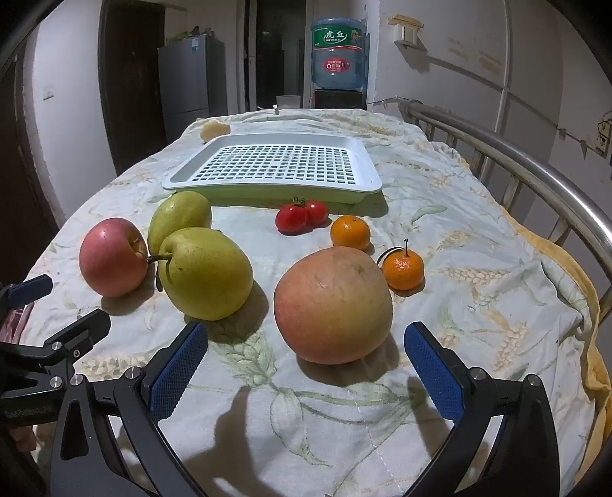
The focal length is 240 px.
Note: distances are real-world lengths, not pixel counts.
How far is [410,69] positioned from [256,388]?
109.8cm

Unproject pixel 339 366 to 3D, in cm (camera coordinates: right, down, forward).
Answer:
(2.3, 7.3, 14.1)

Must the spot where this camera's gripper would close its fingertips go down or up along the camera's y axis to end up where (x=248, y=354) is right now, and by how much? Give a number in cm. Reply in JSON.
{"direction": "down", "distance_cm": 3.3}

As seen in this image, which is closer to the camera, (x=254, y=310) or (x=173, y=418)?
(x=173, y=418)

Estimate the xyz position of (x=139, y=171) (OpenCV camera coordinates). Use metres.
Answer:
(-0.374, -0.189, 0.414)

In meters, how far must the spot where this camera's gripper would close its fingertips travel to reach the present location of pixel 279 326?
0.02

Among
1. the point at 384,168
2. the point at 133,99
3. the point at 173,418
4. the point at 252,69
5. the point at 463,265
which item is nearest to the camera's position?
the point at 173,418

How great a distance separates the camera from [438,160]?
0.45 metres

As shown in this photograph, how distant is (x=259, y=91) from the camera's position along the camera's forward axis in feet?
7.53

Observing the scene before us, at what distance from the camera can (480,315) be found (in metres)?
0.17

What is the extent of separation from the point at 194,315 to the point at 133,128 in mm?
2073

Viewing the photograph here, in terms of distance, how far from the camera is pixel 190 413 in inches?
4.34

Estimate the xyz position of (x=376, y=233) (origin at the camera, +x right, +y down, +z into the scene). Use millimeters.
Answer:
(85, -26, 264)

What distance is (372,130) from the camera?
61.4cm

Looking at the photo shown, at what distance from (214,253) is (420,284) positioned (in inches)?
7.02

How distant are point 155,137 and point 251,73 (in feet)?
4.39

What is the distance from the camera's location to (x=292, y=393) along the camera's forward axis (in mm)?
125

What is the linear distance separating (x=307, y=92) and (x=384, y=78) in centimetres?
176.9

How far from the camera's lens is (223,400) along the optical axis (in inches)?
4.74

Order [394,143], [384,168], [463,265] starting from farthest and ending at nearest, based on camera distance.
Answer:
[394,143], [384,168], [463,265]

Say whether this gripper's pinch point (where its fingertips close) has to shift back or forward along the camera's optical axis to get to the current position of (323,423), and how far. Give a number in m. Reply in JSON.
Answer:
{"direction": "back", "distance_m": 0.019}

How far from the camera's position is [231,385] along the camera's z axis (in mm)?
130

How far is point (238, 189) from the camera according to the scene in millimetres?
293

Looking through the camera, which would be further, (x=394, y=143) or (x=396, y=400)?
(x=394, y=143)

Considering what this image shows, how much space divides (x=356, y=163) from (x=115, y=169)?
1829 millimetres

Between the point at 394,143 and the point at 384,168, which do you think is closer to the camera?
the point at 384,168

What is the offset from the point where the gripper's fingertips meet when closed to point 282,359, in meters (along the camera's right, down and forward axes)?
(-0.015, 0.034, 0.019)
